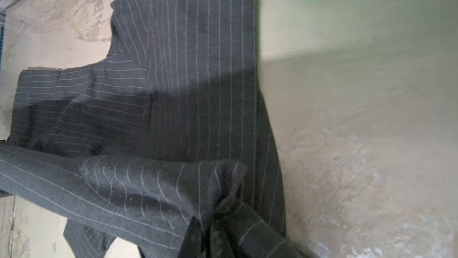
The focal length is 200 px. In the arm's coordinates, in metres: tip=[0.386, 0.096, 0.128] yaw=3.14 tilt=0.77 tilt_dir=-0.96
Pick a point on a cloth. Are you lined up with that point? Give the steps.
Cloth: pixel (195, 66)
Going straight down, the gripper lands at: (256, 189)
Offset right in the image ≈ -0.057 m
Offset up in the image ≈ 0.117 m
Image right, in the arm's axes = (cos(yaw), sin(yaw)) = (cos(3.14), sin(3.14)) = (-1.000, 0.002)
Image up, in the arm's axes = (-sin(yaw), cos(yaw)) = (-0.002, -1.000)
Move = offset right · image right + offset up · image up = -0.057 · (-1.000, 0.002) + 0.117 · (-0.002, -1.000) = (0.057, -0.117) m
Target = tip + move = (0.386, 0.096) + (0.057, -0.117) = (0.443, -0.021) m
Length of the move = √(0.057² + (-0.117)²) = 0.130 m
Lined up (within 0.02 m)? 0.130 ≥ 0.02, so no
